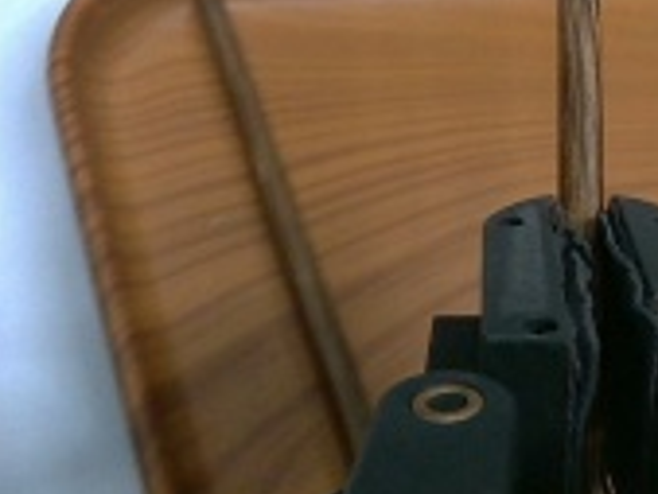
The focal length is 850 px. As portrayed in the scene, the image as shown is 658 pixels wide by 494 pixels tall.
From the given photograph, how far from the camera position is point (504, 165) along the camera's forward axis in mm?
167

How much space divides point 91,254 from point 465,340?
6.6cm

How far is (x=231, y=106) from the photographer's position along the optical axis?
0.16m

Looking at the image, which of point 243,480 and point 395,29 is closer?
point 243,480

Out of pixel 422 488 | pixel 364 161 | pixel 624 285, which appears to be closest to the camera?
pixel 422 488

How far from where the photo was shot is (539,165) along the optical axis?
0.554 ft

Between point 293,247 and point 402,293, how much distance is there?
2.0 cm

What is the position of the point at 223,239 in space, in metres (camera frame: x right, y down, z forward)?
(-0.017, -0.001, 0.148)

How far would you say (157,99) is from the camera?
15.9 centimetres

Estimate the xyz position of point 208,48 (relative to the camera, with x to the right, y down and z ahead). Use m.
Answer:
(-0.022, -0.037, 0.167)

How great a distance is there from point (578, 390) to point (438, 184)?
85 millimetres

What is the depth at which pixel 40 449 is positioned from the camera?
5.12 inches

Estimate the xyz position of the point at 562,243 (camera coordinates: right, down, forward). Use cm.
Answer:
(2.7, 0.0, 9.7)

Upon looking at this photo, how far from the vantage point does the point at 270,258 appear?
14.8 cm

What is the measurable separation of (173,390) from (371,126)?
0.209ft

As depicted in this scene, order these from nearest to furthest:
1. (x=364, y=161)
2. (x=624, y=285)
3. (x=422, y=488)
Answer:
1. (x=422, y=488)
2. (x=624, y=285)
3. (x=364, y=161)

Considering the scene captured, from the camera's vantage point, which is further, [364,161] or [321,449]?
[364,161]

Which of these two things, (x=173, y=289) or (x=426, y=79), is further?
(x=426, y=79)

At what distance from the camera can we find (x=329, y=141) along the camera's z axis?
0.16 meters

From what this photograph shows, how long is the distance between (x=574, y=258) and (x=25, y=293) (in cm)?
8.7

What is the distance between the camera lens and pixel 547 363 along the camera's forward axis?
77 mm

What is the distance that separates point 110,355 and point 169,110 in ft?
0.17

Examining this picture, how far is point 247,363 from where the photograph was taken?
0.452 feet
